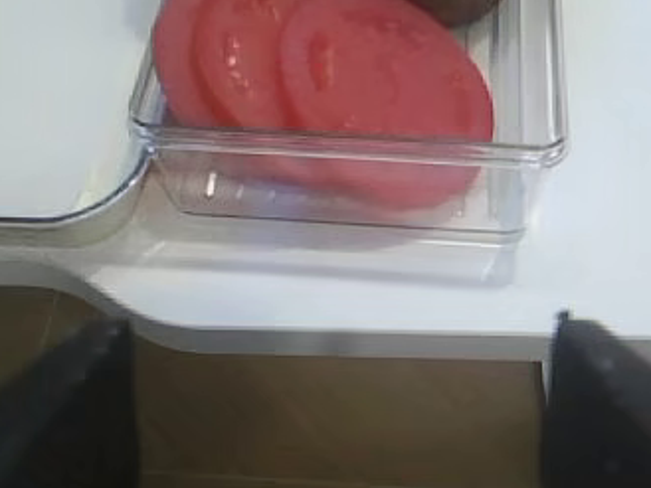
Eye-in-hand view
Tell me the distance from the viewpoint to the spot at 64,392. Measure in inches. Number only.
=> 3.8
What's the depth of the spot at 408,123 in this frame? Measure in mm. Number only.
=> 316
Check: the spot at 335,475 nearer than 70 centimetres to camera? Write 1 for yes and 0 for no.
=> 0
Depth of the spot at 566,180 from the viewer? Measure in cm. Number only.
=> 33.5
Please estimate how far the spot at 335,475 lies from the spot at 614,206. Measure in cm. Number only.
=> 86.0
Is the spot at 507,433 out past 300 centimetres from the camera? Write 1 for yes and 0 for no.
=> 0
